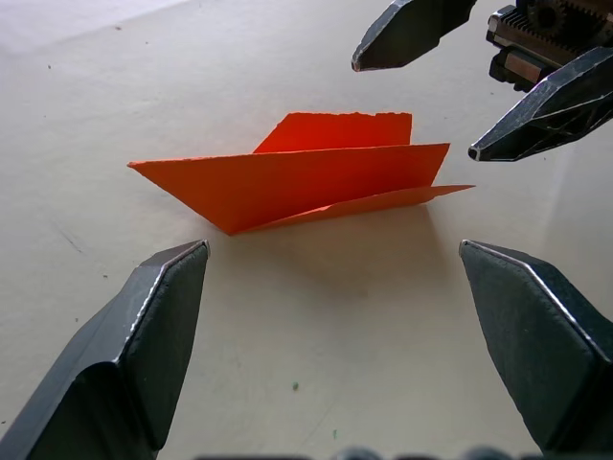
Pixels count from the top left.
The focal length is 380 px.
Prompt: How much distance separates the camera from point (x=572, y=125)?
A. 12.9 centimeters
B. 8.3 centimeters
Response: A

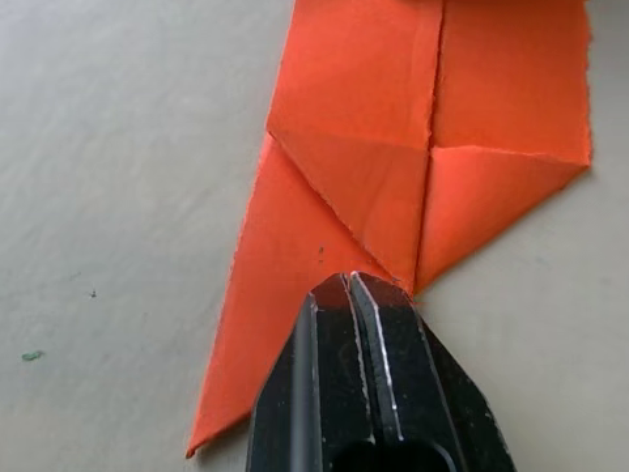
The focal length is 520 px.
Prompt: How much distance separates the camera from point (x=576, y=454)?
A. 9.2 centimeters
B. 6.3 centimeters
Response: A

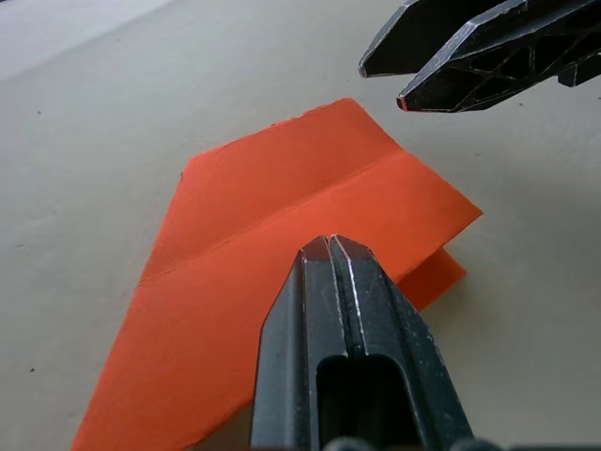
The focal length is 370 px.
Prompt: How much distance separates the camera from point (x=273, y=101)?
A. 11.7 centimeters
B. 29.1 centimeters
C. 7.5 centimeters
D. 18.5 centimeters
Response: D

